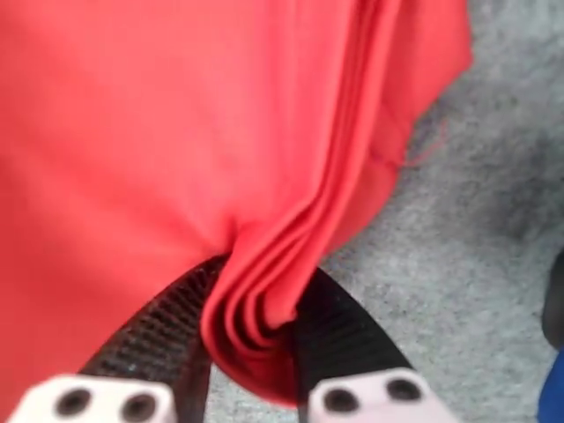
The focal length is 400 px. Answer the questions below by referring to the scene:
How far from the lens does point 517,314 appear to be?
0.395ft

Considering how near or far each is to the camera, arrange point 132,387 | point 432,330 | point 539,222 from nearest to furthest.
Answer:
point 132,387 → point 539,222 → point 432,330

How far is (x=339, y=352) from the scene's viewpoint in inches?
3.41

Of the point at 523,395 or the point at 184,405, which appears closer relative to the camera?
the point at 184,405

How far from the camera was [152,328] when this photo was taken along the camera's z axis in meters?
0.094

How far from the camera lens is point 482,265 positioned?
111 mm

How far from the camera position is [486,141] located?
0.093 metres

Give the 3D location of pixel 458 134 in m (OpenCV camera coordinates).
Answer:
(0.041, -0.017, 0.092)

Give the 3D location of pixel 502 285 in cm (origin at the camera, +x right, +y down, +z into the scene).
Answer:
(6.4, 2.2, 11.5)

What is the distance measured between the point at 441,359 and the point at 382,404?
0.230ft

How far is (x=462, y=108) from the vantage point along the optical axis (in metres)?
0.089

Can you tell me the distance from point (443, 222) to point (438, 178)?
0.53 inches

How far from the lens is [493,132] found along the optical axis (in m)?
0.092

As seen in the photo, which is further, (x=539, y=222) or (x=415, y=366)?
(x=415, y=366)

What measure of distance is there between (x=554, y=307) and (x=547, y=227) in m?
0.029

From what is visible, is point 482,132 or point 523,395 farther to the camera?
point 523,395

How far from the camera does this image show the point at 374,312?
12.2cm

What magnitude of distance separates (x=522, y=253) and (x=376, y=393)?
6.2cm

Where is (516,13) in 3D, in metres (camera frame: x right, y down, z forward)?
(0.047, -0.038, 0.079)

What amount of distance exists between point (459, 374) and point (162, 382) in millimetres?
104

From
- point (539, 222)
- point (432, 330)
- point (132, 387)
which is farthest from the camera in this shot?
point (432, 330)

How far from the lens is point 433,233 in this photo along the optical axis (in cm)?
10.7

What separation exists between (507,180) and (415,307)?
4.6cm
